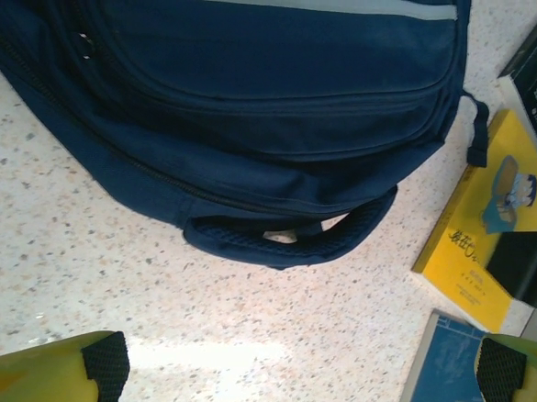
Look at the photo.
1. Which direction, right or left, do you sweep the cartoon boy to get it closer to the gripper, as the camera sees it?
left
2. Quick one, camera's view: which side of the cartoon boy is closer to the gripper, left or right?
left
